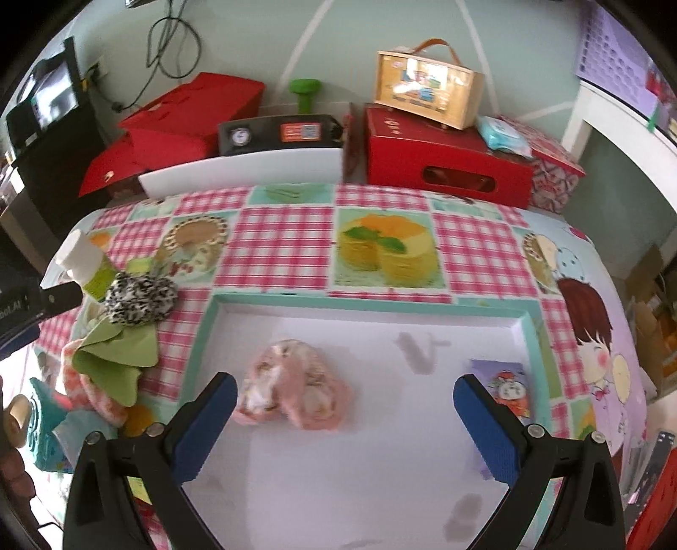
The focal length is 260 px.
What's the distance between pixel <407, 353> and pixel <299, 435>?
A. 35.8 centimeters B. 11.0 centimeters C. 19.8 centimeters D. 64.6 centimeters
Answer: B. 11.0 centimeters
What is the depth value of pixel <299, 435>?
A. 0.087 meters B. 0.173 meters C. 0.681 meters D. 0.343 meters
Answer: B. 0.173 meters
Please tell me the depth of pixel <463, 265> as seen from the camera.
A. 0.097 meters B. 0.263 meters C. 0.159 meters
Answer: B. 0.263 meters
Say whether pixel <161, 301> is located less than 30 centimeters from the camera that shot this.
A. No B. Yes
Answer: B. Yes
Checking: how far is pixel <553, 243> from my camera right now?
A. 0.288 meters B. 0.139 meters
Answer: A. 0.288 meters
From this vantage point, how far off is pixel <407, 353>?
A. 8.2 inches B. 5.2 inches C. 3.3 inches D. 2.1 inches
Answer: A. 8.2 inches
